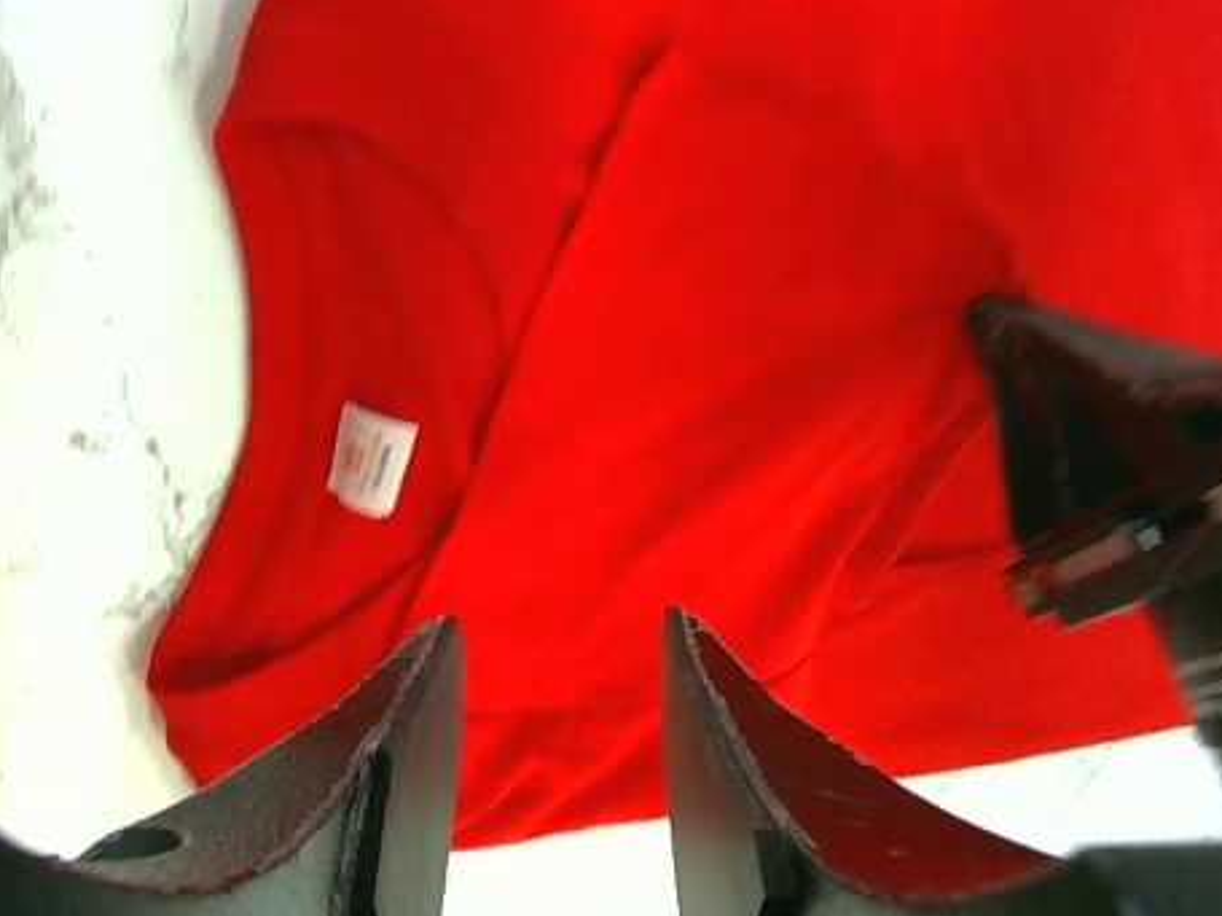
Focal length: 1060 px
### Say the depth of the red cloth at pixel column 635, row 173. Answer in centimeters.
31.7 centimeters

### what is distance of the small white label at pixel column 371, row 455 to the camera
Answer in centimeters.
30.2 centimeters

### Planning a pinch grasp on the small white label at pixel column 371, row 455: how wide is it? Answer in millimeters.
21 millimeters

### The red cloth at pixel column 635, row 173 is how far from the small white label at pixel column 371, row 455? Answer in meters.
0.116 meters

